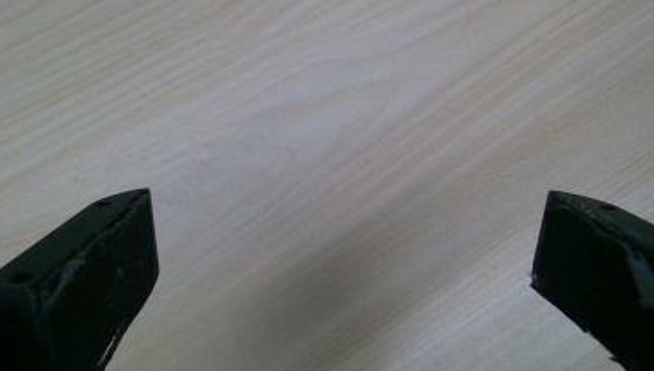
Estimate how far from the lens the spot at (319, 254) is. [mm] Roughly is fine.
about 161 millimeters

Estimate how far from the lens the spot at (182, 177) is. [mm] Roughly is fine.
about 167 millimeters

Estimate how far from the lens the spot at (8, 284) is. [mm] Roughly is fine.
about 55 millimeters

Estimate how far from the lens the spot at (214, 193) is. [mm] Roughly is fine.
about 166 millimeters

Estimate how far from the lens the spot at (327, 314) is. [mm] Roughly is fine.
about 155 millimeters

